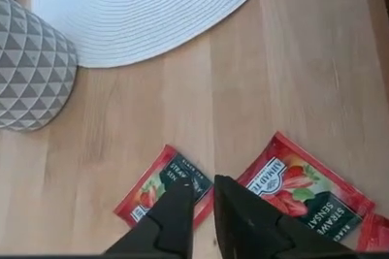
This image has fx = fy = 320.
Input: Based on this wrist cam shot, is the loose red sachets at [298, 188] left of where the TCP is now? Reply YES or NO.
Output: NO
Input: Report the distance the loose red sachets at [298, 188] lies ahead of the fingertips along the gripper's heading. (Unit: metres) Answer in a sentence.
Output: Projected onto the approach axis, the distance from the fingertips to the loose red sachets at [298, 188] comes to 0.090 metres.
